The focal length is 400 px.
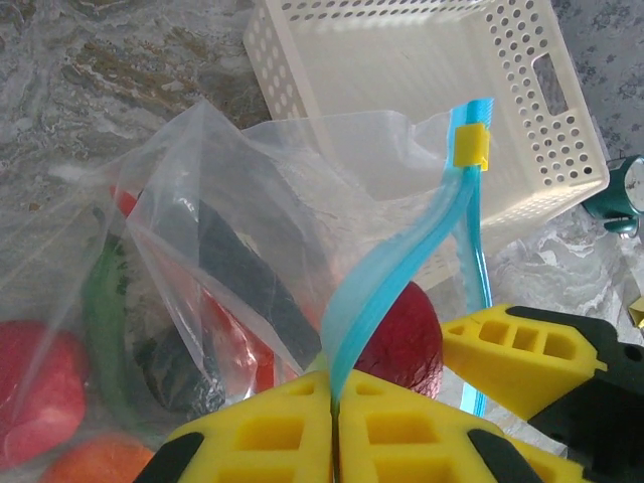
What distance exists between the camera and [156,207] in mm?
286

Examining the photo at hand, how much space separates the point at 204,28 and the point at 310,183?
0.503ft

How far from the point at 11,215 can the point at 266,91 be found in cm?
19.9

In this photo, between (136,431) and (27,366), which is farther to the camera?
(136,431)

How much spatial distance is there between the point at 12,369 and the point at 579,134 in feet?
1.771

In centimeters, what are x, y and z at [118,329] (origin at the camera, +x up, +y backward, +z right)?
(-5.9, -26.5, -14.1)

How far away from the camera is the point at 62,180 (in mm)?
260

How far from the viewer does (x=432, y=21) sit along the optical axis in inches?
17.59

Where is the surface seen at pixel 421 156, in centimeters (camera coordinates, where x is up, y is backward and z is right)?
(8.8, -40.7, 9.7)

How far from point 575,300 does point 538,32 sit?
0.327 metres

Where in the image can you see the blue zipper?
(403,271)

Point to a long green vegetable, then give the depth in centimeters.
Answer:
[106, 322], 26.3 centimeters

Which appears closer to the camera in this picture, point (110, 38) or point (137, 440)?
point (137, 440)

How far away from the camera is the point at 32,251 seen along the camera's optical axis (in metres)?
0.247

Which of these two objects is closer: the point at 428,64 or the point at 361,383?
the point at 361,383

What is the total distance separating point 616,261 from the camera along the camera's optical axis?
22.21 inches

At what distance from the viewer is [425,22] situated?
44.1 centimetres

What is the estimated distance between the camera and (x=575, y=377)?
139mm

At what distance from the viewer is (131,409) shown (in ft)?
0.848
